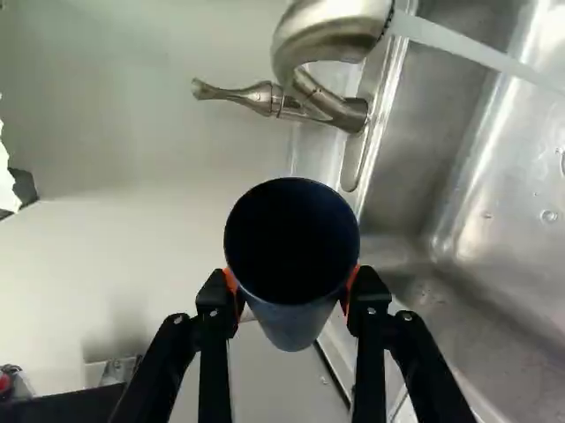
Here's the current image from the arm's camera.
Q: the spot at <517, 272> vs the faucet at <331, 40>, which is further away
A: The spot at <517, 272>
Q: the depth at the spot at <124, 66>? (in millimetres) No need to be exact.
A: Approx. 316 mm
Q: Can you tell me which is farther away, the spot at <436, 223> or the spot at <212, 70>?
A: The spot at <436, 223>
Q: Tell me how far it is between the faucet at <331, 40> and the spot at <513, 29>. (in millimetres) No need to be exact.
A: Approx. 413 mm
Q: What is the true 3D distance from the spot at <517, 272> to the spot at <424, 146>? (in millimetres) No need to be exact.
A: Approx. 253 mm
